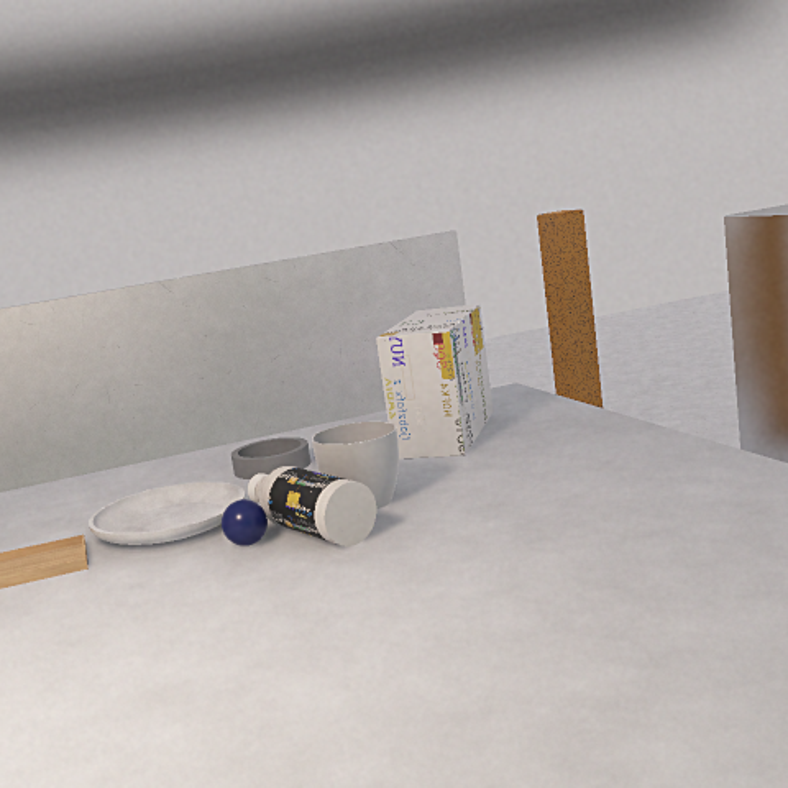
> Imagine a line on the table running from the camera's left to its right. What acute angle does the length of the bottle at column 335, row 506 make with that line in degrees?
50°
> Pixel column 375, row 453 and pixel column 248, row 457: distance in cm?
29.3 cm
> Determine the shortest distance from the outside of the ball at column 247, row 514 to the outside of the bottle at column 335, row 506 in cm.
0.6 cm
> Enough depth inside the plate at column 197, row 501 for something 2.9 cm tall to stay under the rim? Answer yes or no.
no
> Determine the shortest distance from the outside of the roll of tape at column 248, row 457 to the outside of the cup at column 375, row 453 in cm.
12.7 cm
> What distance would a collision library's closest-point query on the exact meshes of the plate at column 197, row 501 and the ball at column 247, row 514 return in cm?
2.5 cm
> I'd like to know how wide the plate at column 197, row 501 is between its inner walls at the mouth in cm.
15.1 cm
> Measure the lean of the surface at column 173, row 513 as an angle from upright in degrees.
89°
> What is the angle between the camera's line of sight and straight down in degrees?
78°
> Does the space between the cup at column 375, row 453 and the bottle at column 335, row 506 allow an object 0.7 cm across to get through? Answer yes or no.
yes
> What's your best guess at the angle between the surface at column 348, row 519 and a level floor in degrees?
90°
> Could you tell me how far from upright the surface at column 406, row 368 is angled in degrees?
0°
